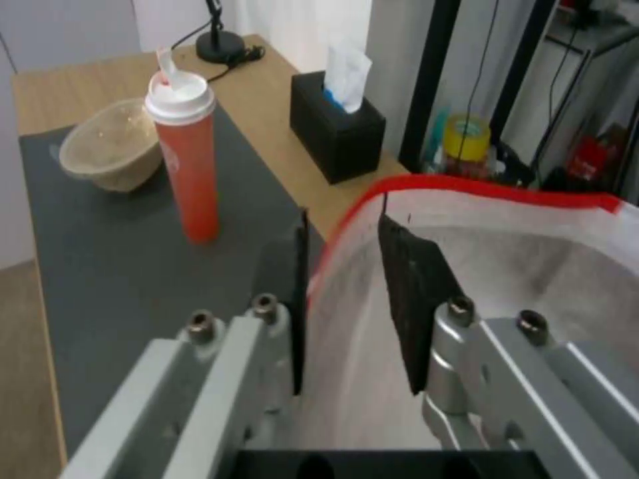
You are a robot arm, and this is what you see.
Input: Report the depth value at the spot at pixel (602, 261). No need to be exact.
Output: 17 centimetres
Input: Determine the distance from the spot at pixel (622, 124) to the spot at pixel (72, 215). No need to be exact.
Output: 299 centimetres
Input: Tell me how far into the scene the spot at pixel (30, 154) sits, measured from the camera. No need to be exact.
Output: 61 centimetres
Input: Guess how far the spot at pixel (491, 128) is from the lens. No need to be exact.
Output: 120 centimetres
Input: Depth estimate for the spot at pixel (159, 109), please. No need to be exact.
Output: 41 centimetres
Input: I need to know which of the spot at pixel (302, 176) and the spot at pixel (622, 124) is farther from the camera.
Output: the spot at pixel (622, 124)
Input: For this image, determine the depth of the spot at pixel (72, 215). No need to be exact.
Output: 54 centimetres
